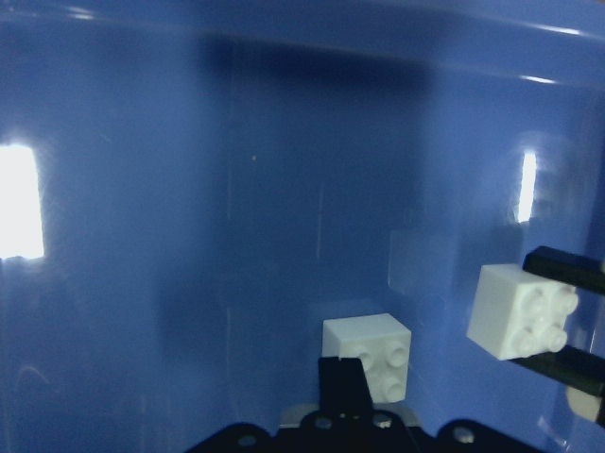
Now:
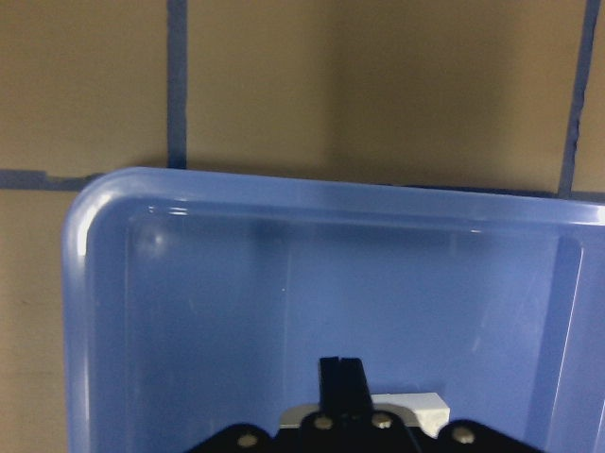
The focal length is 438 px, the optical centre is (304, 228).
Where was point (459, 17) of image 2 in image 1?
out of view
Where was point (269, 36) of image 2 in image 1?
out of view
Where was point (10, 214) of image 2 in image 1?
out of view
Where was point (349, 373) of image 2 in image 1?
on the gripper
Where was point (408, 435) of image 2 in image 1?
on the gripper
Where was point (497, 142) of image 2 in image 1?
out of view
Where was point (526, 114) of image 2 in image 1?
out of view
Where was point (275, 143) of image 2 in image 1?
out of view
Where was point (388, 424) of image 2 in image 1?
on the gripper
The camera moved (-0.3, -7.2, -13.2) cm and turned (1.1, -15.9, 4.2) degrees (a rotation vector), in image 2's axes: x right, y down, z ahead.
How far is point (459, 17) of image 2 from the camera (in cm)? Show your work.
Same point in image 1: out of view, so can't triangulate
Estimated depth ~ 27.1 cm
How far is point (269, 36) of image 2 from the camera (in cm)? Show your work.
Same point in image 1: out of view, so can't triangulate
Estimated depth ~ 25.4 cm
